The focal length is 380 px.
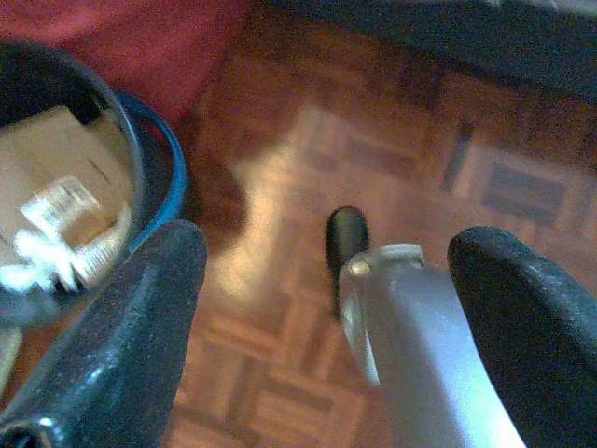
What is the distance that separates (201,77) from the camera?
596mm

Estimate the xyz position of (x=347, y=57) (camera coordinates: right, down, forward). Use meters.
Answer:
(0.082, -0.277, 0.628)

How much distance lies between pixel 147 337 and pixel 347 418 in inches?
26.89

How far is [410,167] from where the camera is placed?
0.63 meters

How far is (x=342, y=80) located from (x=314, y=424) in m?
0.60

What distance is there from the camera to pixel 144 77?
0.48 m

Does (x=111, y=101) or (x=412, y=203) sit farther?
(x=412, y=203)

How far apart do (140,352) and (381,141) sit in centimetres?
61.5

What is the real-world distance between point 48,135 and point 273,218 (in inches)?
13.30

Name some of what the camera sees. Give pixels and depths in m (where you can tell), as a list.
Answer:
- cardboard box (59, 196): 0.495 m
- bin (160, 168)

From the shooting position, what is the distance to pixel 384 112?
0.63 m

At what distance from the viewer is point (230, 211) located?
25.34 inches

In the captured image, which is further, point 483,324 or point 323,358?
point 323,358

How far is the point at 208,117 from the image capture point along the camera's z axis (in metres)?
0.64

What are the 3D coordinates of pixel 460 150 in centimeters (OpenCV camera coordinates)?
(27.2, -12.1, 62.9)

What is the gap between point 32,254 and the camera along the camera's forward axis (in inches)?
18.80

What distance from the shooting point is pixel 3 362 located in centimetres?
65.3

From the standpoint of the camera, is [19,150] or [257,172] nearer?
[19,150]
